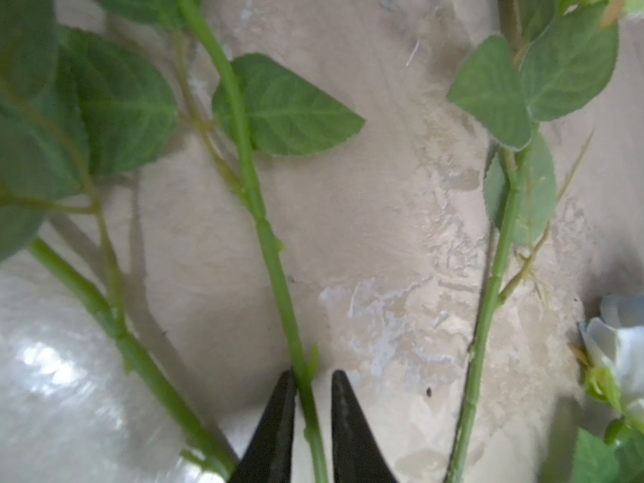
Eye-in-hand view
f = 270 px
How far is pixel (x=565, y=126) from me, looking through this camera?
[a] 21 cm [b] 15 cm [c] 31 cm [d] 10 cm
[b]
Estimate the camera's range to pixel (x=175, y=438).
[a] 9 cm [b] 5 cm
[a]
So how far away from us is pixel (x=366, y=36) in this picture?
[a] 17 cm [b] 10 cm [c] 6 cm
[b]
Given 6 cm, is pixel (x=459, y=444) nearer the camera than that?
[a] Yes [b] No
[b]
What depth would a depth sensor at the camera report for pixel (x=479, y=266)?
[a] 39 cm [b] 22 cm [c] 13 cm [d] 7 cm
[c]
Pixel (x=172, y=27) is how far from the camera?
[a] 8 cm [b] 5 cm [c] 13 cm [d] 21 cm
[a]
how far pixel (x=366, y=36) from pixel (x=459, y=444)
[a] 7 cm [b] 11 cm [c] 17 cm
[c]
